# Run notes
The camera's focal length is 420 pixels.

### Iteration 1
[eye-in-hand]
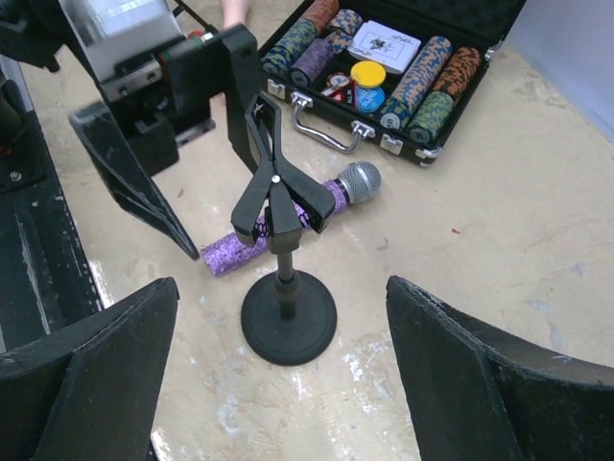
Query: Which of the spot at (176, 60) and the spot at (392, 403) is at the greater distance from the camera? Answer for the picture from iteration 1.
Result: spot at (392, 403)

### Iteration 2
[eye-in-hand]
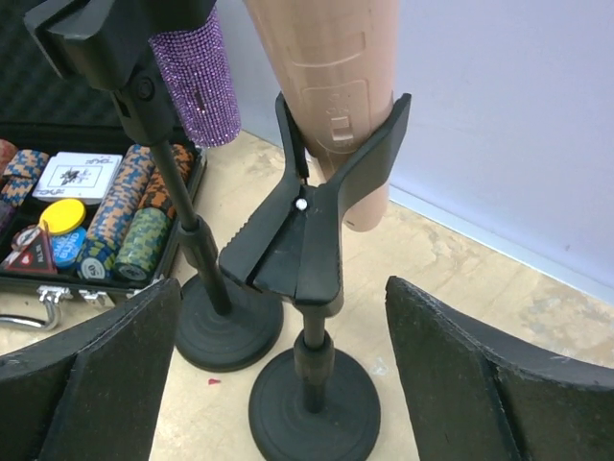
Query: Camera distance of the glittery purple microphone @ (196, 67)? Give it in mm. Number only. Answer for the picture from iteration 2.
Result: 219
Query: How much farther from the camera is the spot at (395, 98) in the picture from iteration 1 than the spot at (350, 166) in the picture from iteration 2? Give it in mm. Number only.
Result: 436
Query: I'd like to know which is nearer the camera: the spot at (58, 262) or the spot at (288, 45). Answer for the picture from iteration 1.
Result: spot at (58, 262)
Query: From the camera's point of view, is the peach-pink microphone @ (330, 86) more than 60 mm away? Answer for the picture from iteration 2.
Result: Yes
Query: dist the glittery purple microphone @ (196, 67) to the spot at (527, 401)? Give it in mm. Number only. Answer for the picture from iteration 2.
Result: 211
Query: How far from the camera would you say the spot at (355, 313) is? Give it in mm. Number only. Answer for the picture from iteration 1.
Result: 486
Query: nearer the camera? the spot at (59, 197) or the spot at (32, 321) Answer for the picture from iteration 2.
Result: spot at (32, 321)
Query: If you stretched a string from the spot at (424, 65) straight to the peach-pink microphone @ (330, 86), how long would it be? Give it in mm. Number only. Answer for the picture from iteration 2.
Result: 328
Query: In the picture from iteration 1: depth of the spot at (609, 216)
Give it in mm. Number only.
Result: 551
